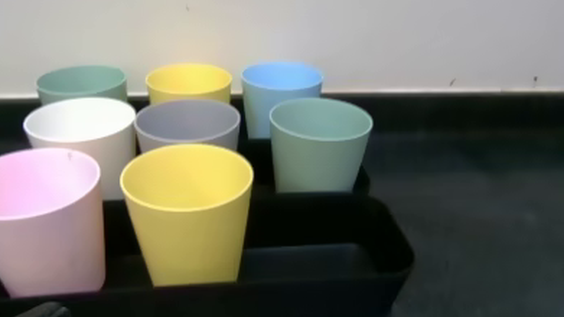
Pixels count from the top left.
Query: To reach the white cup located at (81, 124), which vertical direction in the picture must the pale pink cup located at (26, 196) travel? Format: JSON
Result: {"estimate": "up"}
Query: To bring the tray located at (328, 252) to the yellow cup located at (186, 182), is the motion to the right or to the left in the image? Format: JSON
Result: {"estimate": "left"}
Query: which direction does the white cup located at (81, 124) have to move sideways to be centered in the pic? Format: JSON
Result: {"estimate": "right"}
